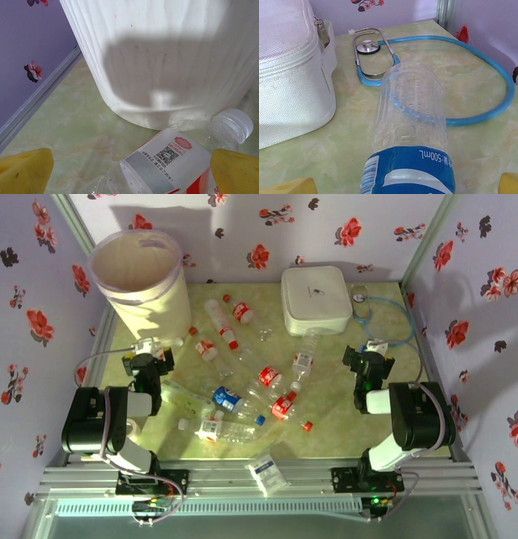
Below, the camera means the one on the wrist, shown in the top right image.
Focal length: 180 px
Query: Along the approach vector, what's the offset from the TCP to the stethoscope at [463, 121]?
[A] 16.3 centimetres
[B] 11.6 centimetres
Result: B
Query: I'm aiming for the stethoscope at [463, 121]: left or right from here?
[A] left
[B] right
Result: B
